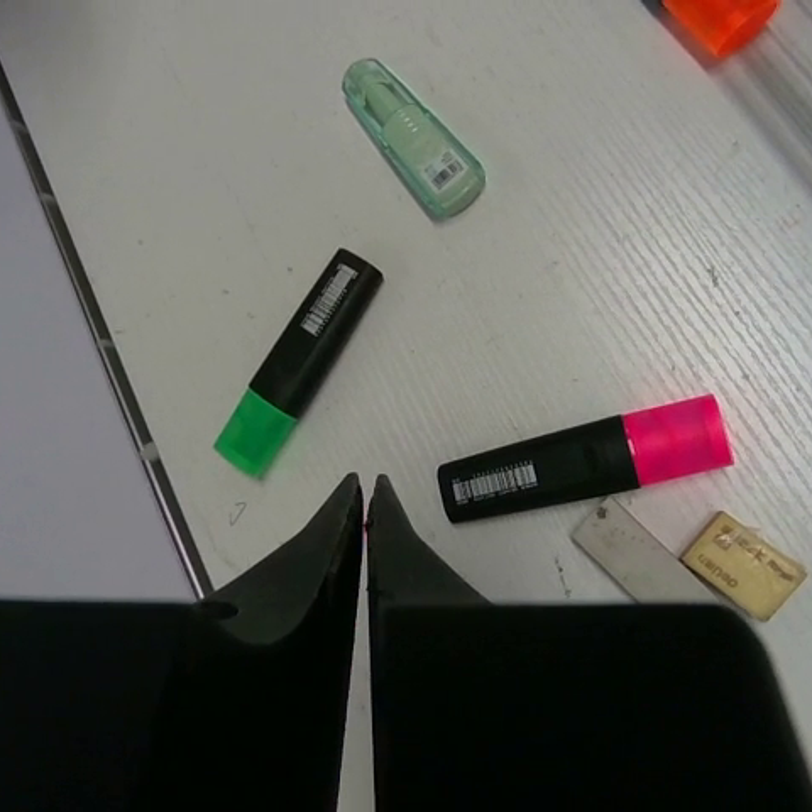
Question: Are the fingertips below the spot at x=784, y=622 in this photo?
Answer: no

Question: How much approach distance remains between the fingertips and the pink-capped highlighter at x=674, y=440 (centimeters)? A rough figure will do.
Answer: 6

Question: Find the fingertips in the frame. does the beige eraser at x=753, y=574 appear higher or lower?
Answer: lower

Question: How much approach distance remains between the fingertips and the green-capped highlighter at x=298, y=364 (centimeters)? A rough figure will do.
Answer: 11

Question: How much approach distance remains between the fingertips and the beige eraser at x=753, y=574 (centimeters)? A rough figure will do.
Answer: 2

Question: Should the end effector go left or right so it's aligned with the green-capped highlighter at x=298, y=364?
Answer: left

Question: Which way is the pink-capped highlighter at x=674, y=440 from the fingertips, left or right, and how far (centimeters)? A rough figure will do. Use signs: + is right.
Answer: 10

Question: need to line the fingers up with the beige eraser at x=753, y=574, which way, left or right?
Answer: right

